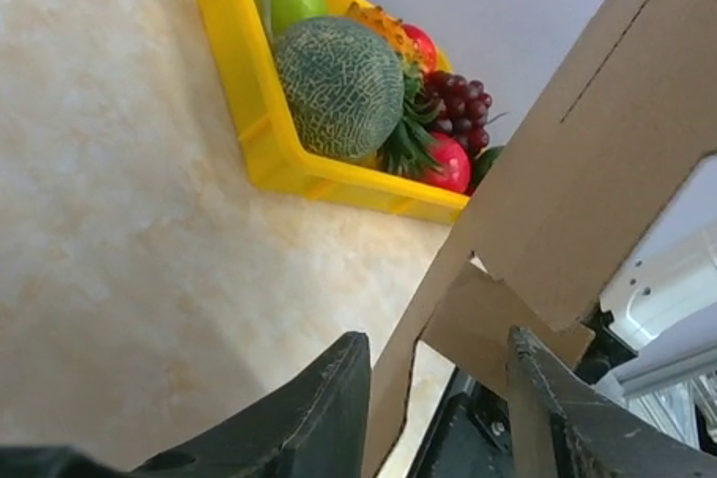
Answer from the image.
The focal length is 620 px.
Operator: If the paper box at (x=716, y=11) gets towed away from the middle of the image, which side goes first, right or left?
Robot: right
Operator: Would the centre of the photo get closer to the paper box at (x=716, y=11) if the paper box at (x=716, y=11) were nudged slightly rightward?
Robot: no
